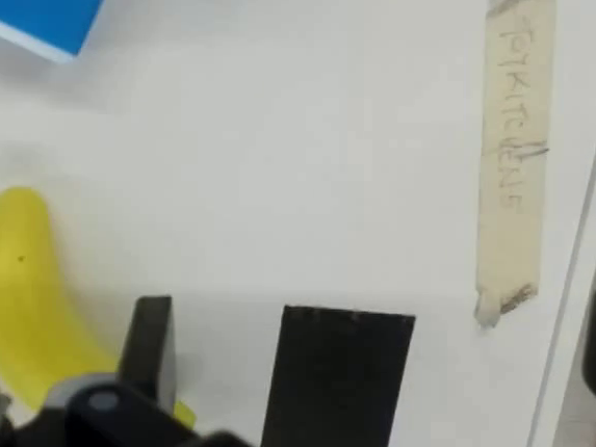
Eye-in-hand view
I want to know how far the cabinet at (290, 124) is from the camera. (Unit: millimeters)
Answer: 253
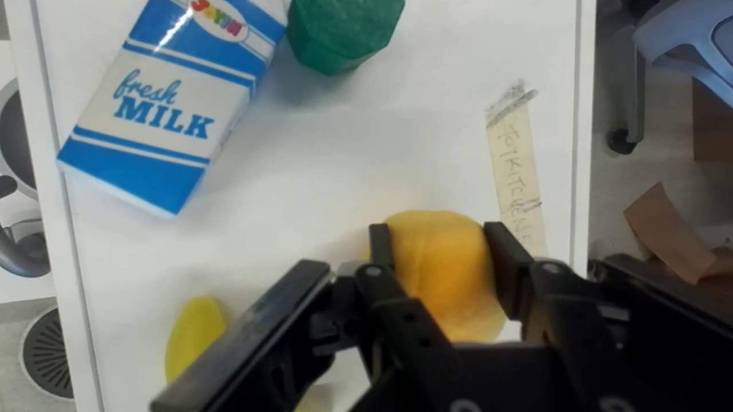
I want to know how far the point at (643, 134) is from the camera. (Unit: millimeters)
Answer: 1241
